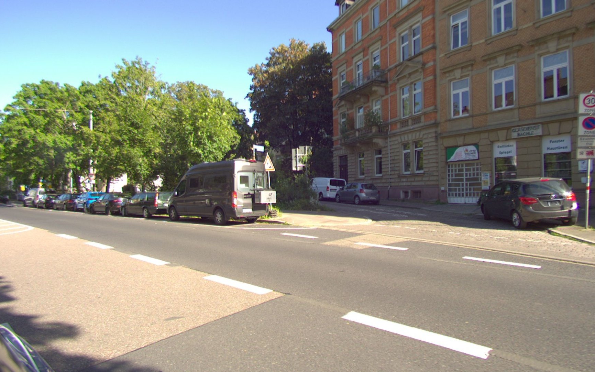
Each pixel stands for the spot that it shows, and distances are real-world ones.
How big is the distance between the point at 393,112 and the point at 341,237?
679 inches

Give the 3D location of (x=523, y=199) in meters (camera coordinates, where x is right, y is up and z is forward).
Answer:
(7.27, -0.44, 10.99)

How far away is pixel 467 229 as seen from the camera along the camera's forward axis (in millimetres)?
10648

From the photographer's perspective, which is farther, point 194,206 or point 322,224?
point 194,206

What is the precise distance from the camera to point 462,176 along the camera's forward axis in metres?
22.9

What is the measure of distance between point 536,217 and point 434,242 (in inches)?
186

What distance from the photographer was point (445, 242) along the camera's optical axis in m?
8.72

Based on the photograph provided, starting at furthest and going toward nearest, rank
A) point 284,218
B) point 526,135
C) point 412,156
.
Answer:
point 412,156, point 526,135, point 284,218

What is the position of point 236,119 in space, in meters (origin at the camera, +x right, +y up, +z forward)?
(-5.47, 5.83, 30.86)

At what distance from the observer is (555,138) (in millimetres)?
16264

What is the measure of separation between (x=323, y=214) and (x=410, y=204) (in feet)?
22.8

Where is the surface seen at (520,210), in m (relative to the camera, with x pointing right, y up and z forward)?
(7.23, -0.76, 11.07)

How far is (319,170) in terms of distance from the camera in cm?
3729

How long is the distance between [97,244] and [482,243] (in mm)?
9672

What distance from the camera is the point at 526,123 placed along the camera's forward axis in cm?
1693

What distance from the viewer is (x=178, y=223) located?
1409cm

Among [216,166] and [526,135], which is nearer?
[216,166]

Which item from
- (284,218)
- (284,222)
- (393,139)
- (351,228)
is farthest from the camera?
(393,139)

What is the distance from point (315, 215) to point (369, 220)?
257 centimetres

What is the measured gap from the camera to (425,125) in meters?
21.7

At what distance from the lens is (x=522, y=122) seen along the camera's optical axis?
17.0 metres

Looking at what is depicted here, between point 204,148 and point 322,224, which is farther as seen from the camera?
point 204,148

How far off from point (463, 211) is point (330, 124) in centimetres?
2446
